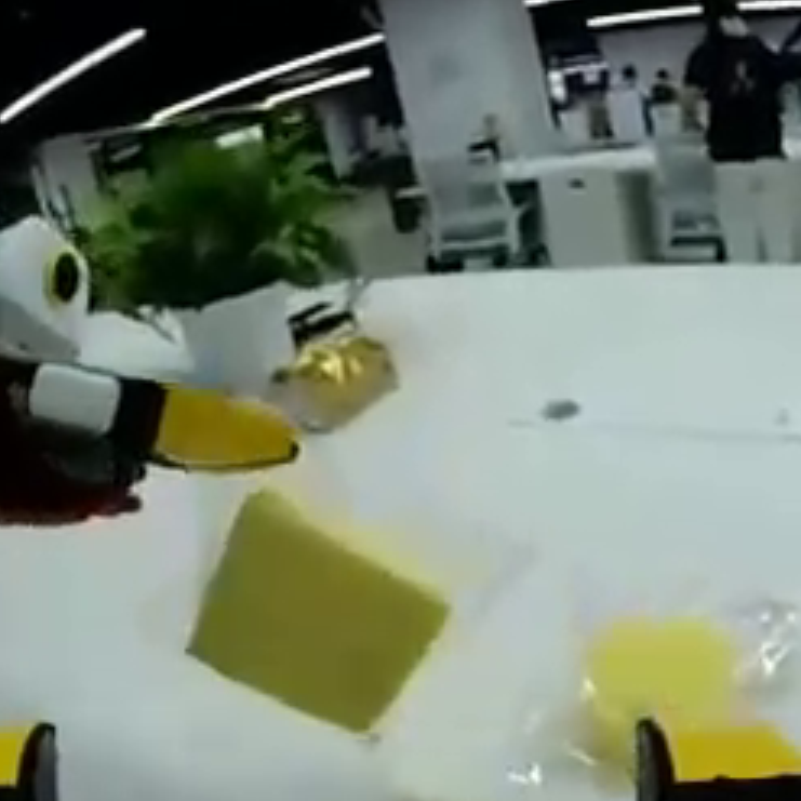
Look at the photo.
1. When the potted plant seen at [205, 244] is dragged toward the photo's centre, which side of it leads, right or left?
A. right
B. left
A
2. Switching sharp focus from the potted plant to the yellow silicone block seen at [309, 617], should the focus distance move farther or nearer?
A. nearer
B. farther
A
